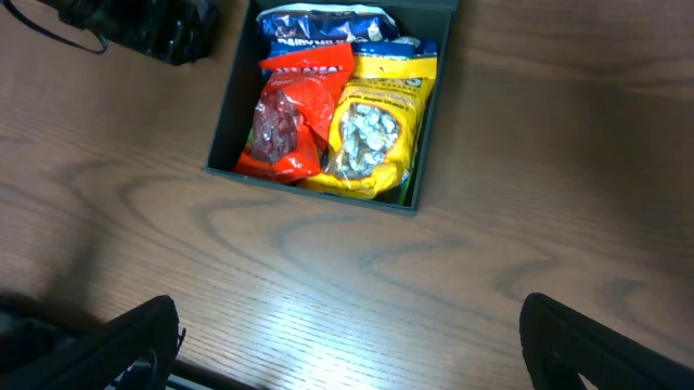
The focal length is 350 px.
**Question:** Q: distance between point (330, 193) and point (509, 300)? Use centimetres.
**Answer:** 20.4cm

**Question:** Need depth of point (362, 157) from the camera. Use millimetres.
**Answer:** 327mm

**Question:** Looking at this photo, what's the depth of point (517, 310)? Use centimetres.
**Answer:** 33.7cm

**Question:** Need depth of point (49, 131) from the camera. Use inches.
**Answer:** 18.2in

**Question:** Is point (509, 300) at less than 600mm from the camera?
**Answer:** Yes

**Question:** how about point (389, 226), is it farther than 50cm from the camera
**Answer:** No

